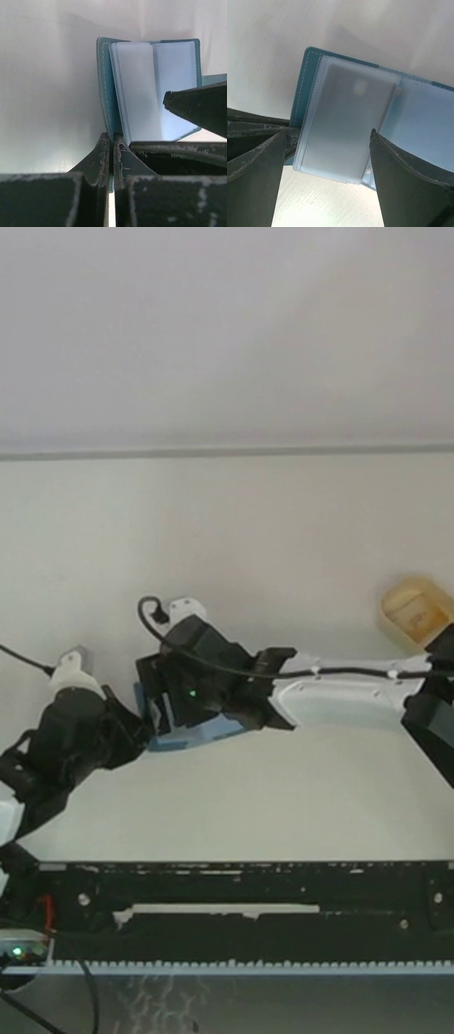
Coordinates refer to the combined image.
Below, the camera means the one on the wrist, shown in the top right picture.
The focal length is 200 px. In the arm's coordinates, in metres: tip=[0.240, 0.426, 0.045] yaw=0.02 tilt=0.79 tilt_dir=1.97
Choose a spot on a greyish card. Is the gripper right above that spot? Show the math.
Greyish card: pixel (347, 113)
Where the gripper would land: (330, 134)
Offset right in the image ≈ 0.012 m
Offset up in the image ≈ 0.016 m
Image right, in the arm's axes = (cos(yaw), sin(yaw)) = (cos(0.02), sin(0.02)) = (1.000, 0.020)
Image up, in the arm's axes = (-sin(yaw), cos(yaw)) = (-0.020, 1.000)
Move = offset right × image right + offset up × image up = 0.012 × (1.000, 0.020) + 0.016 × (-0.020, 1.000) = (0.012, 0.016) m
Target = tip + move = (0.240, 0.426) + (0.012, 0.016) = (0.252, 0.442) m
Length of the move = √(0.012² + 0.016²) = 0.02000 m
Lined up (within 0.02 m)? 0.02000 ≥ 0.02, so no
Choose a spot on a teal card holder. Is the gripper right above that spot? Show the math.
Teal card holder: pixel (411, 113)
Where the gripper would land: (330, 134)
Offset right in the image ≈ 0.057 m
Offset up in the image ≈ 0.015 m
Image right, in the arm's axes = (cos(yaw), sin(yaw)) = (cos(0.02), sin(0.02)) = (1.000, 0.020)
Image up, in the arm's axes = (-sin(yaw), cos(yaw)) = (-0.020, 1.000)
Move = offset right × image right + offset up × image up = 0.057 × (1.000, 0.020) + 0.015 × (-0.020, 1.000) = (0.057, 0.016) m
Target = tip + move = (0.240, 0.426) + (0.057, 0.016) = (0.297, 0.442) m
Length of the move = √(0.057² + 0.016²) = 0.059 m
Lined up (within 0.02 m)? 0.059 ≥ 0.02, so no
